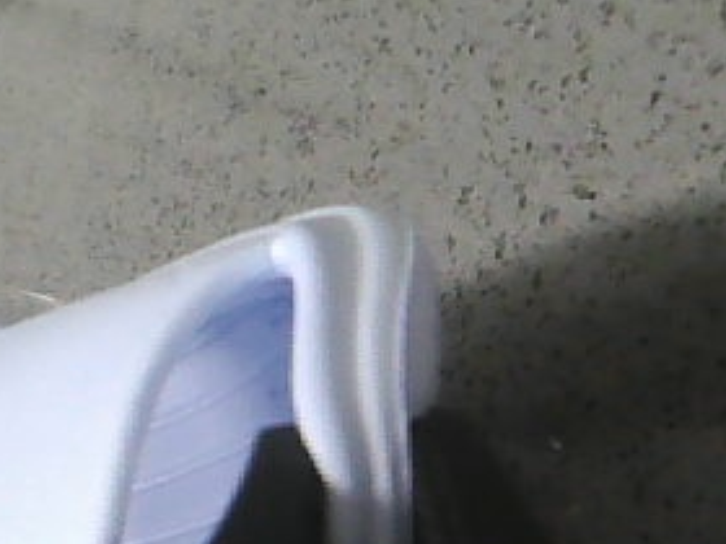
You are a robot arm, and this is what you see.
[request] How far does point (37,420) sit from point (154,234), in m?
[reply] 0.229
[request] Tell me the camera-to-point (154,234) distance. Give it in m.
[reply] 0.387
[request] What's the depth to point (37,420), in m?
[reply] 0.162
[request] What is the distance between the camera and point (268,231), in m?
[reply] 0.144
